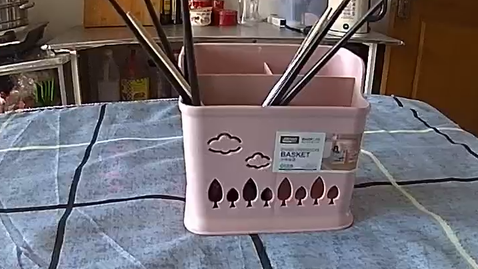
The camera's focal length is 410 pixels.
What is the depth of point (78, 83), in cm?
117.6
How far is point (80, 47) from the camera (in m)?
1.116
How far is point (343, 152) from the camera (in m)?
0.322
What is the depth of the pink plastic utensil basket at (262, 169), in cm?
31.8
